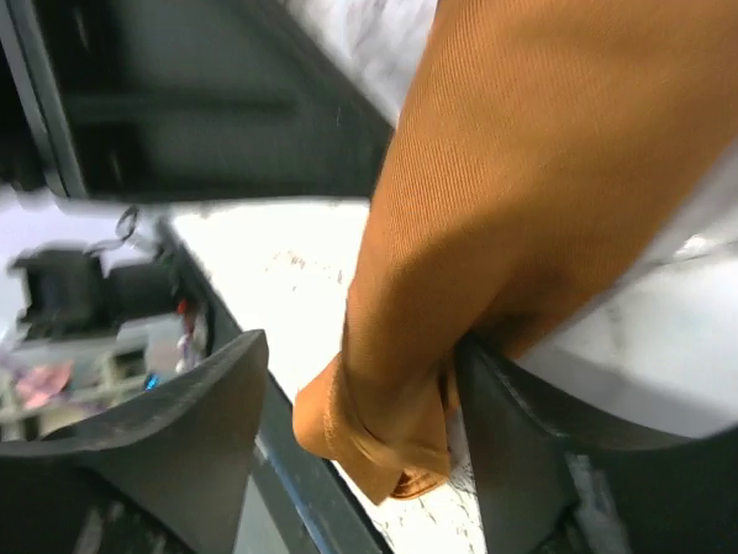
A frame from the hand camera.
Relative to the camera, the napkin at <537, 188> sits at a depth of 0.09 metres.
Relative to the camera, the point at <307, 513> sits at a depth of 0.32 metres.
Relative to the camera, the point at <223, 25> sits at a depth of 0.10 metres.
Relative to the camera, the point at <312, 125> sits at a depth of 0.11 metres.
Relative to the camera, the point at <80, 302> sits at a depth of 0.43 metres.
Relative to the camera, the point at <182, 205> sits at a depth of 0.12 metres.
